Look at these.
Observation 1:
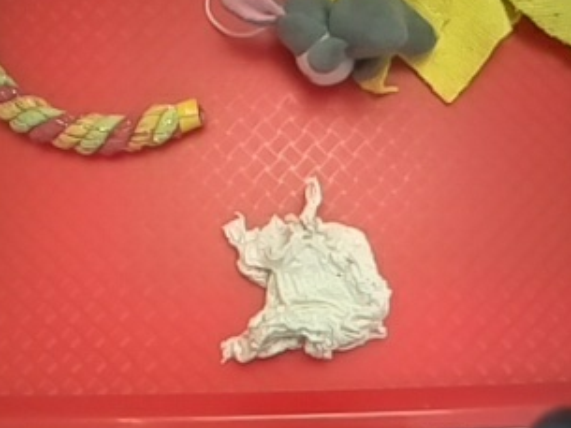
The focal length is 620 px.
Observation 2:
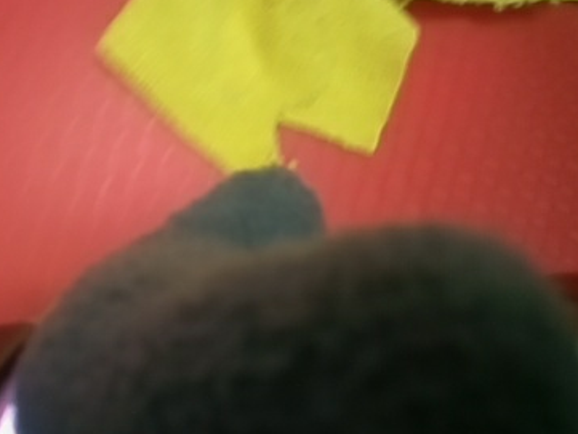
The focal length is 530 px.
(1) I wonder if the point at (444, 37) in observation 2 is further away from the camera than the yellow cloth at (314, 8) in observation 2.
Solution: yes
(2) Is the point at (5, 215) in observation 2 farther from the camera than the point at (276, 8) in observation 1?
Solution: no
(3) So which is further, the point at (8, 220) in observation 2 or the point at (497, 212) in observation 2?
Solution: the point at (497, 212) in observation 2
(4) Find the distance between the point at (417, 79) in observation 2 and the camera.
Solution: 19.8 cm
